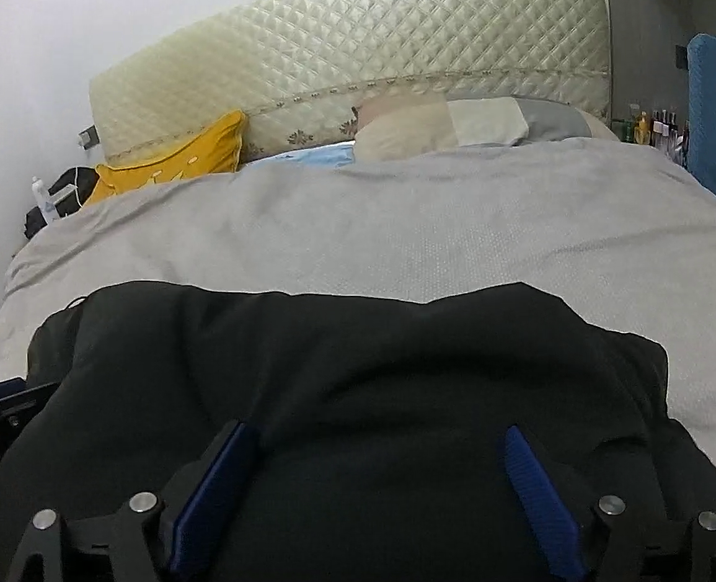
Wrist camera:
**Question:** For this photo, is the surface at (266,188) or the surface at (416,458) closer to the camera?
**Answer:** surface at (416,458)

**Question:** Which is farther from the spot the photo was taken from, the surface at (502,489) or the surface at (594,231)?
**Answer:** surface at (594,231)

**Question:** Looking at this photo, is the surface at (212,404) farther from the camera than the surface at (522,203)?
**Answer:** no

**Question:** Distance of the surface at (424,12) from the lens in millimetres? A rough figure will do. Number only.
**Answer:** 815

